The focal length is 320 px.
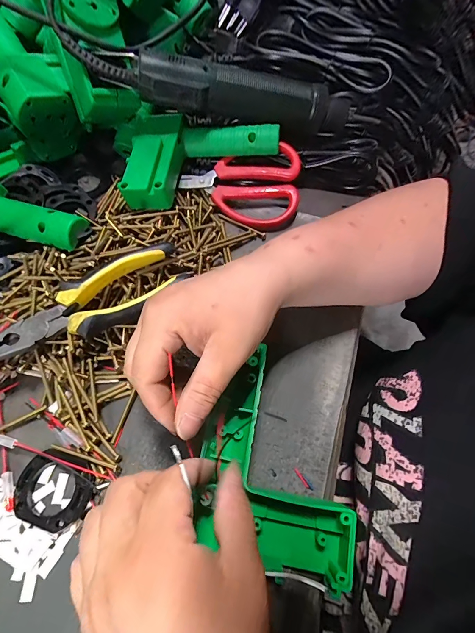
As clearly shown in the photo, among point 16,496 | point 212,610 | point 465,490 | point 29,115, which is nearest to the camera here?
point 212,610

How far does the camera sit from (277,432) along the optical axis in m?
0.243

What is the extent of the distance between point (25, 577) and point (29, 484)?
59 millimetres

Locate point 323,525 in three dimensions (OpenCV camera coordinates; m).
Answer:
(0.058, 0.142, 0.204)

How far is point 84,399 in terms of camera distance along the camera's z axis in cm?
24.1

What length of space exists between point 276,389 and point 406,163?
32.5 centimetres

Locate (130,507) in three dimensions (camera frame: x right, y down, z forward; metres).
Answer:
(-0.053, 0.096, 0.149)

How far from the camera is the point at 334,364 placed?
267mm

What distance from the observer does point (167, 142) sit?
0.330m

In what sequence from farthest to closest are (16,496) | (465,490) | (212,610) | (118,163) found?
1. (118,163)
2. (16,496)
3. (465,490)
4. (212,610)

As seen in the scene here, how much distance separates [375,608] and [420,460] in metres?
0.091

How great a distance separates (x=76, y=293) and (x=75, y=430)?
0.347 ft

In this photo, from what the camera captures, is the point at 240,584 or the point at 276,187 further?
the point at 276,187

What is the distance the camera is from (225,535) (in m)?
0.154

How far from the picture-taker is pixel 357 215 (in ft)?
0.811

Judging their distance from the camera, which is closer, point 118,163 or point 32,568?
point 32,568

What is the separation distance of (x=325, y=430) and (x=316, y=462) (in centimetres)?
2.5

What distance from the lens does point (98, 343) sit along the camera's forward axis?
0.265m

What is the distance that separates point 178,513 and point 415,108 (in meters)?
0.473

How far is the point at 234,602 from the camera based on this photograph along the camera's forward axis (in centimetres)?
12.8

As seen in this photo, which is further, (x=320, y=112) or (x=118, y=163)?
(x=118, y=163)

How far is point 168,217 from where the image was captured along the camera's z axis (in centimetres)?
32.6

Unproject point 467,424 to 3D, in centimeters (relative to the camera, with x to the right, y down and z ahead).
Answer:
(13.8, 6.7, 18.9)
